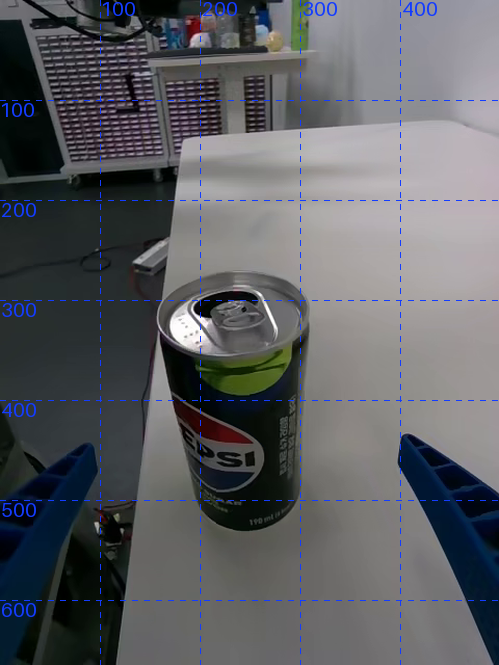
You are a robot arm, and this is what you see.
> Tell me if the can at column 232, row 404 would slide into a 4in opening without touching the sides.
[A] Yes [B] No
A
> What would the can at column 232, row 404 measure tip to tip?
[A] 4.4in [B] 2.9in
A
